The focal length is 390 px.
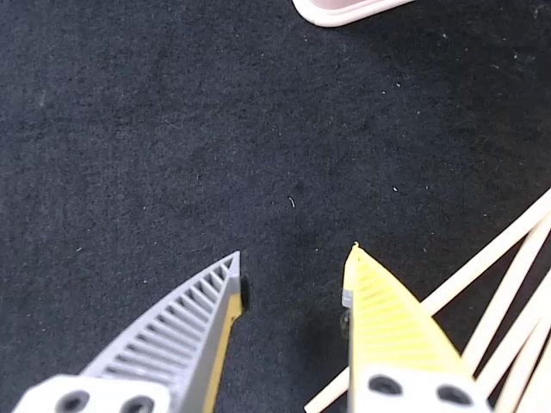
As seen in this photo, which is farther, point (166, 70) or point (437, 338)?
point (166, 70)

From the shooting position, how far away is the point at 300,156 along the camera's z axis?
17.2cm

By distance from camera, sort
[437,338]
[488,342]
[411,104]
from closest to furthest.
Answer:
1. [437,338]
2. [488,342]
3. [411,104]

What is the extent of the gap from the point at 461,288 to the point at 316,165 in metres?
0.07

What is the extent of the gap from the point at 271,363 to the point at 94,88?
5.97 inches

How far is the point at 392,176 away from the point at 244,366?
0.10 metres

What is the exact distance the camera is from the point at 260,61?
0.616 feet

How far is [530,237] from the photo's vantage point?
0.15 metres

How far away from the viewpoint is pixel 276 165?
0.17 m

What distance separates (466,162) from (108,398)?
15.6cm

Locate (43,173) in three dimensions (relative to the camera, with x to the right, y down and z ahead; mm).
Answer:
(-103, -13, 182)

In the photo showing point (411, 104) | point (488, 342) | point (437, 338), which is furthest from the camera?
point (411, 104)

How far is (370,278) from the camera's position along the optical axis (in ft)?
0.41

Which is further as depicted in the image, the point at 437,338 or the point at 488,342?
the point at 488,342

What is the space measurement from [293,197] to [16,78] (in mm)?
154

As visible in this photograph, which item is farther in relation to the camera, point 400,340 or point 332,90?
point 332,90

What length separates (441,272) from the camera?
6.05 inches

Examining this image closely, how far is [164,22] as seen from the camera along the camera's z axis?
0.20m

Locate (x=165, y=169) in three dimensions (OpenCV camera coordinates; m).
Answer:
(-0.045, -0.015, 0.177)

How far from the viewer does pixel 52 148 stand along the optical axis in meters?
0.18

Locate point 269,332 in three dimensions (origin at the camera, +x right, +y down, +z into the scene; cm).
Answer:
(0.1, 5.1, 15.4)

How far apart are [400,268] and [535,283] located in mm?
49

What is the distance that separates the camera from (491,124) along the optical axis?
0.17 m
